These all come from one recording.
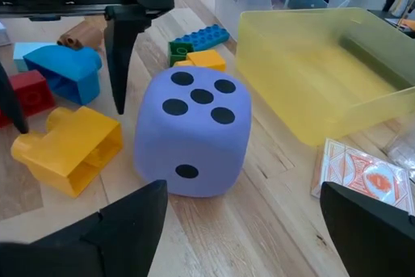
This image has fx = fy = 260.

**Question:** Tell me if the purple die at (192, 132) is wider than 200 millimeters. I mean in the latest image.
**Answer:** no

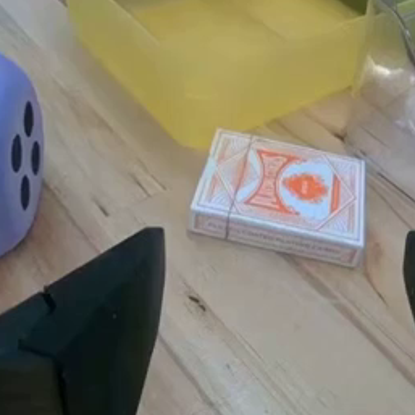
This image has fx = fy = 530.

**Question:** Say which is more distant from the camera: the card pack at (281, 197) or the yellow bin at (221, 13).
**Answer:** the yellow bin

